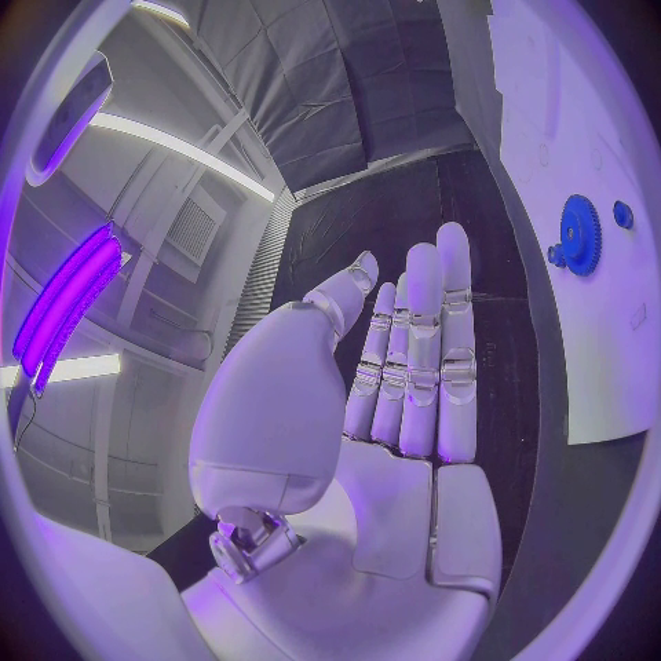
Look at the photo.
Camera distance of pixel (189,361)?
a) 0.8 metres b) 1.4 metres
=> b
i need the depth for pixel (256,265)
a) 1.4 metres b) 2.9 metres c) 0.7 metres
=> a
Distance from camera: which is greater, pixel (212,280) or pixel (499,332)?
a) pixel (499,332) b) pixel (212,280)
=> b
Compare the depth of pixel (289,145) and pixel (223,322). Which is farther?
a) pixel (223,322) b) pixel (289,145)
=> a
